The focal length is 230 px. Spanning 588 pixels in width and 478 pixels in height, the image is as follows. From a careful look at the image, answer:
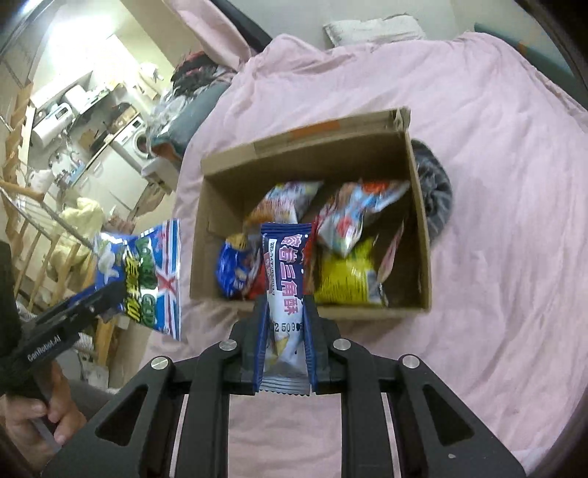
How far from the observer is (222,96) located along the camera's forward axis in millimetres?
598

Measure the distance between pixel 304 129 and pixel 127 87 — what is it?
296.1 centimetres

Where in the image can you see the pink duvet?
(496, 220)

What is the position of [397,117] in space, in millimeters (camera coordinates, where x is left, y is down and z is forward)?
(-144, -163, 231)

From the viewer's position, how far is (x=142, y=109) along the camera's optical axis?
205.8 cm

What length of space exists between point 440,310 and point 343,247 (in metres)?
0.149

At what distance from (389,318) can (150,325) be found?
25.1 centimetres

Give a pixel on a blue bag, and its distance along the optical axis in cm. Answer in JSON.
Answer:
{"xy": [231, 272], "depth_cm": 28.6}

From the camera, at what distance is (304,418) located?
20.8 centimetres

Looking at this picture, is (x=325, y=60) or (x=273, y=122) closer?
(x=273, y=122)

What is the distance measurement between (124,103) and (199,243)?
3058 millimetres

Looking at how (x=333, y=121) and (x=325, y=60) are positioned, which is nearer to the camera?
(x=333, y=121)

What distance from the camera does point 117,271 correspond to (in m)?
0.152

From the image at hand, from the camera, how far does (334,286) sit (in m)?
0.239

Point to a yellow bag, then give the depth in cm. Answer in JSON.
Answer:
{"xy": [345, 279], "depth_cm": 23.2}

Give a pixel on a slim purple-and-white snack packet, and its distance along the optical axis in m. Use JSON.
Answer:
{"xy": [284, 279], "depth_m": 0.104}

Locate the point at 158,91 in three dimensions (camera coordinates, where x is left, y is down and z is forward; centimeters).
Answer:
(160.2, -194.4, 204.9)

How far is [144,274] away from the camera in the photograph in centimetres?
16.0

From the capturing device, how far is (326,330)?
87 mm

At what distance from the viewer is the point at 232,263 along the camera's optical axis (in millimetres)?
290

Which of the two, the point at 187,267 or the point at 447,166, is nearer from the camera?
the point at 447,166
